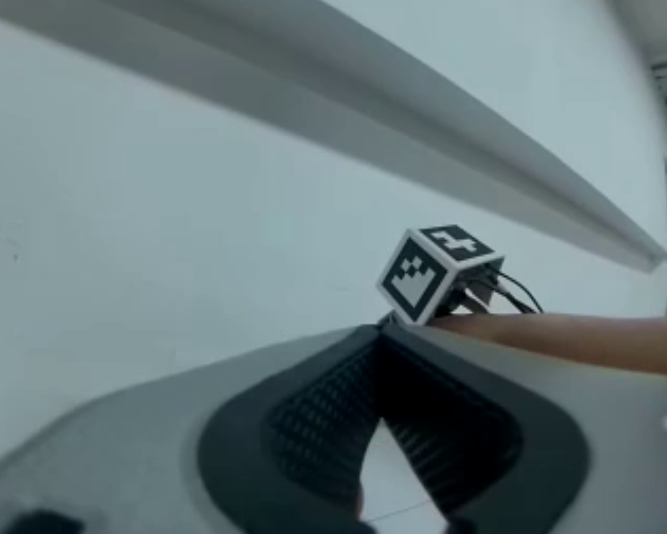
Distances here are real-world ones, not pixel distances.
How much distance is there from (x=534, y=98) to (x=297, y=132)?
582 millimetres

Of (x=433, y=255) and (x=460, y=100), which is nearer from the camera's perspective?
(x=433, y=255)

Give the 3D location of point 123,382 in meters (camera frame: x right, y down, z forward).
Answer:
(-0.321, 0.192, 0.467)

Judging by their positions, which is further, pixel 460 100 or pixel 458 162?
pixel 458 162

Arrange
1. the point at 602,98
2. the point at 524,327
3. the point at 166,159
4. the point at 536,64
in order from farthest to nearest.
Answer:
the point at 602,98, the point at 536,64, the point at 166,159, the point at 524,327

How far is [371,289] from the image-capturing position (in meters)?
0.64

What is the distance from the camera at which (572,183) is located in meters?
0.82

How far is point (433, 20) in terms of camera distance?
442 mm

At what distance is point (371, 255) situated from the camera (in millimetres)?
635

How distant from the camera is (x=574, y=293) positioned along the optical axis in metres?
1.08

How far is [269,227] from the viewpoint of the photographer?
21.26 inches

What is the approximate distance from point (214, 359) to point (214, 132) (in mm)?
368

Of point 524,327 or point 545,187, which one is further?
point 545,187

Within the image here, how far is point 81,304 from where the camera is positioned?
429 mm

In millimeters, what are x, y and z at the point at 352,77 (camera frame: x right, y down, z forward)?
(33, -374, 557)

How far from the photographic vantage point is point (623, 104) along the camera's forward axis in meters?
0.94

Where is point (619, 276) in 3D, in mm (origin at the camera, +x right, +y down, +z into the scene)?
(1462, 141, 1330)

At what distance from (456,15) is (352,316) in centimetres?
63.6

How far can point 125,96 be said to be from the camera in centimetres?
40.7

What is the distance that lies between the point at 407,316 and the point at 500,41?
0.68 m

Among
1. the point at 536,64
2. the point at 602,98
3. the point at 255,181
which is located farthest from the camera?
the point at 602,98

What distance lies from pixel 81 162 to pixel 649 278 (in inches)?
110.78

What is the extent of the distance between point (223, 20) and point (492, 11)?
1.946 ft
